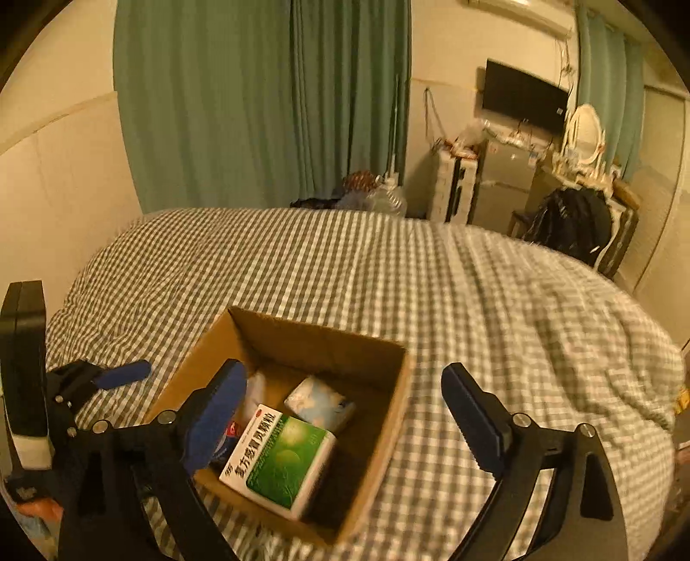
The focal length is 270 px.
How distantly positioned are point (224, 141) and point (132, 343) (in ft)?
4.062

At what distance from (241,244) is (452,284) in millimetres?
452

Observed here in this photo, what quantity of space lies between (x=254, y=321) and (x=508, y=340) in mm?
344

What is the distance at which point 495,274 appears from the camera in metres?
0.429

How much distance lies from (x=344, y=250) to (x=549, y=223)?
1.086 metres

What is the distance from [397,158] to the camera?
2014 millimetres

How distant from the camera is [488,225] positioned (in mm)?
1714

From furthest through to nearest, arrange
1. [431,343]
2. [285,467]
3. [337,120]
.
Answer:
[337,120], [431,343], [285,467]

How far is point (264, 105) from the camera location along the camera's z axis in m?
1.434

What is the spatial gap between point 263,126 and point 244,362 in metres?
1.736

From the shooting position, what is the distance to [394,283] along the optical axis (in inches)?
17.49

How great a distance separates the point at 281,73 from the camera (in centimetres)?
151.5

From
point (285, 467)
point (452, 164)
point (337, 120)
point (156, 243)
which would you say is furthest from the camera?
point (337, 120)

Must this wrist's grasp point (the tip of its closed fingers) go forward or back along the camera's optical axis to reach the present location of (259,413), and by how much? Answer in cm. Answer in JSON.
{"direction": "forward", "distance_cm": 9.9}

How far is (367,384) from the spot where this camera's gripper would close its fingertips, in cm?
18.8

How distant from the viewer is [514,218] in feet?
4.379

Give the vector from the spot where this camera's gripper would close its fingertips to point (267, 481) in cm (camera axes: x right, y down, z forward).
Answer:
(-6.7, 12.7, 4.7)

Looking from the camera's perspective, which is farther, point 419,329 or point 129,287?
point 129,287

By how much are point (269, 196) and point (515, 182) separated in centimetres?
177.2

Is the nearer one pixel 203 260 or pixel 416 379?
pixel 416 379

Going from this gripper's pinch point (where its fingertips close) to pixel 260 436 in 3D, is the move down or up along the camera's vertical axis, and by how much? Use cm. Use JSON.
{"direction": "down", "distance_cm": 9.9}

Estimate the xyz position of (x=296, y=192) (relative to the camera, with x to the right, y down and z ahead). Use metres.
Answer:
(-0.436, -0.873, 2.261)

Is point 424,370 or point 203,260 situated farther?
point 203,260

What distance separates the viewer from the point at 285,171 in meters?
1.975

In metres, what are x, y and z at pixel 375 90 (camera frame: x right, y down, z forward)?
(0.251, -1.619, 1.717)

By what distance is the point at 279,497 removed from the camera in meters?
0.165

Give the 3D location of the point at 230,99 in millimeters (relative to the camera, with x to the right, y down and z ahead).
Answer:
(-640, -1058, 1107)
